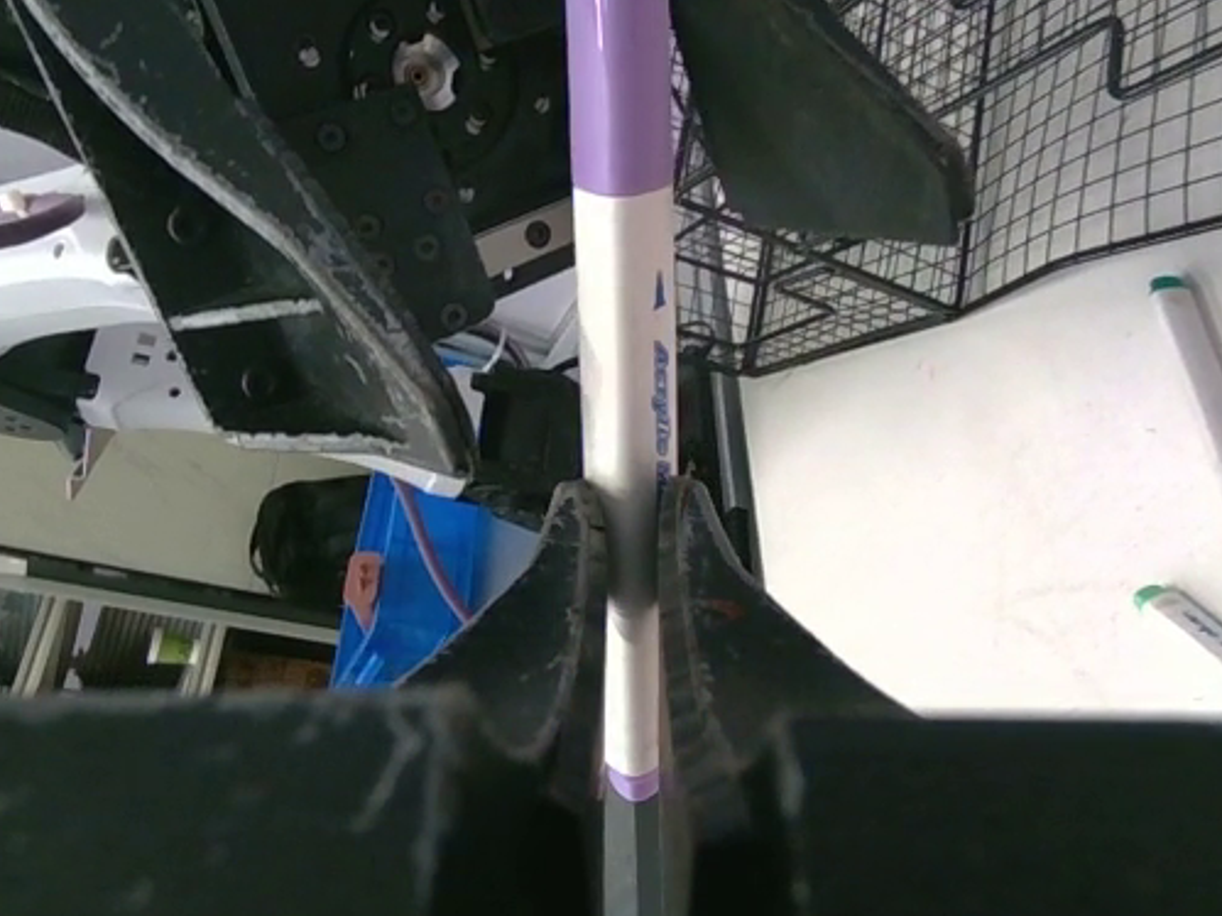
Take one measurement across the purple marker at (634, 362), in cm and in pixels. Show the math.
Actual span ≈ 1.2 cm
Edges: (580, 364), (673, 361)
Apparent span = √((673 - 580)² + (364 - 361)²) = 93 px
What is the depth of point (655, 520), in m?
0.12
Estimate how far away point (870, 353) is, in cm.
51.4
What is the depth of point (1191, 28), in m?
0.38
